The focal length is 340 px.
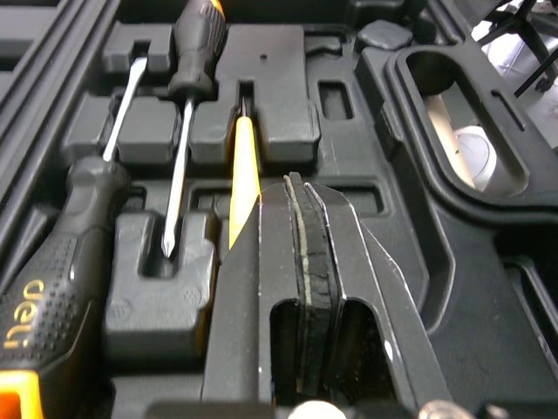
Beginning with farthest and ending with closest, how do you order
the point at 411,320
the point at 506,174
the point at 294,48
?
the point at 294,48 > the point at 506,174 > the point at 411,320

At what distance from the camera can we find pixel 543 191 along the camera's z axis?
11.1cm

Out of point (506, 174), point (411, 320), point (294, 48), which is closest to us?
point (411, 320)

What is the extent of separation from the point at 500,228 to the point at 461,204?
0.015 meters

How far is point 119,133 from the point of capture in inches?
5.25

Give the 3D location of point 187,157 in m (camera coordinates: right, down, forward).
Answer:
(-0.035, -0.020, 0.134)

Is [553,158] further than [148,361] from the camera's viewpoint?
Yes

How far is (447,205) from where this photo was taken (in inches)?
4.50

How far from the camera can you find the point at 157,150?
0.131m

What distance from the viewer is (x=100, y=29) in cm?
16.7

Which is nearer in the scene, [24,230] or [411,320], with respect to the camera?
[411,320]

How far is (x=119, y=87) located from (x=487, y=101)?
167 millimetres

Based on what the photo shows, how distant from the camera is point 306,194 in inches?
3.25

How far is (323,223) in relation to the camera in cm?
7.0

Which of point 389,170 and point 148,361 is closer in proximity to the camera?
point 148,361

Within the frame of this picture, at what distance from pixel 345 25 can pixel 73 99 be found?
15.8 centimetres

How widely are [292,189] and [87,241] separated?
2.52 inches

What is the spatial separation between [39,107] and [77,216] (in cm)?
5.6

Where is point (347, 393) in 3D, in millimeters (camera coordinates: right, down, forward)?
(13, 34, 63)

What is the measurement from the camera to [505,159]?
0.414ft

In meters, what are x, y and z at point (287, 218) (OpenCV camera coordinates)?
(0.002, 0.002, 0.071)

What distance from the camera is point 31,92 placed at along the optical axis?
0.450 ft

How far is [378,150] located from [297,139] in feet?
0.132
